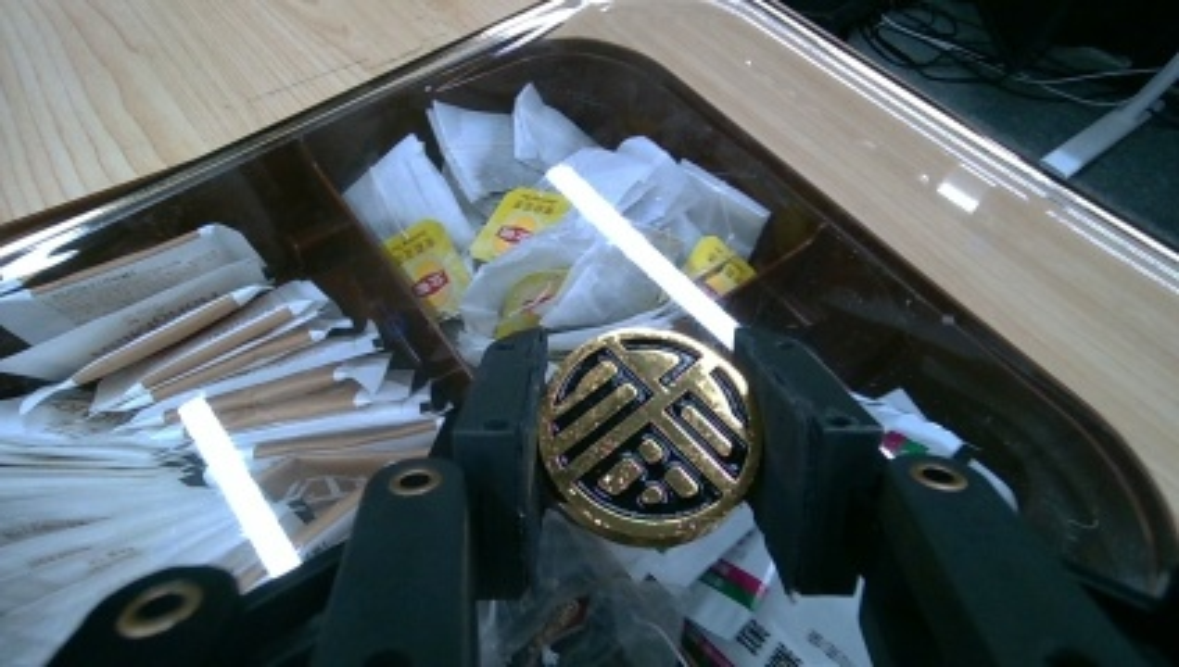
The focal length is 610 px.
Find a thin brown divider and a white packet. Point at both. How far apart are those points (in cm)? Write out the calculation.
Thin brown divider: at (838, 293), depth ≈ 20.7 cm
White packet: at (43, 312), depth ≈ 16.7 cm
Gap across the image ≈ 23.8 cm
Depth gap = 20.7 - 16.7 = 4.0 cm
Straight-line distance = √(gap across the image² + depth gap²) = √(23.8² + 4.0²) = 24.1 cm
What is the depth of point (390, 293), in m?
0.191
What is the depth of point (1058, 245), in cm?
28.9
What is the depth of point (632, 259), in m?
0.197
